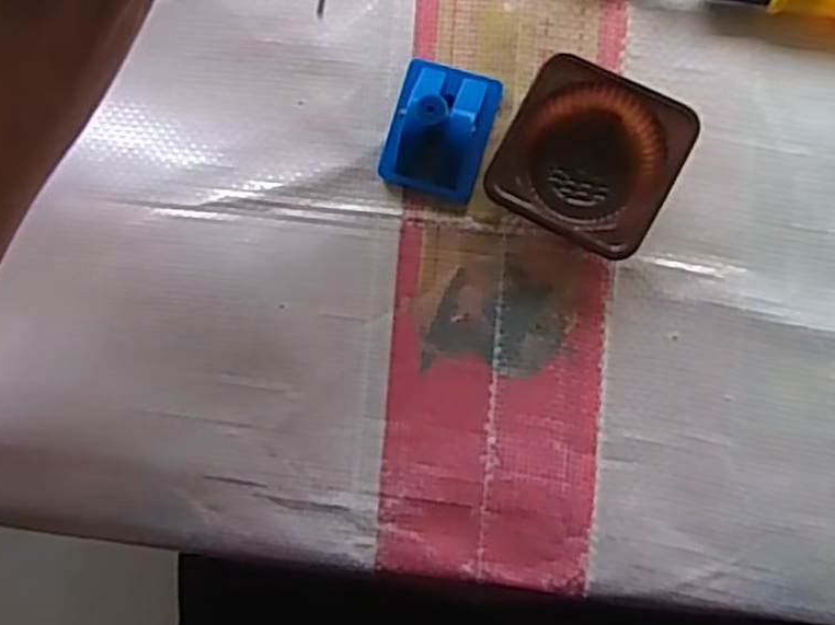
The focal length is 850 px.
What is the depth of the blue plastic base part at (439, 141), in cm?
29.8
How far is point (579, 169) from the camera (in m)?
0.27
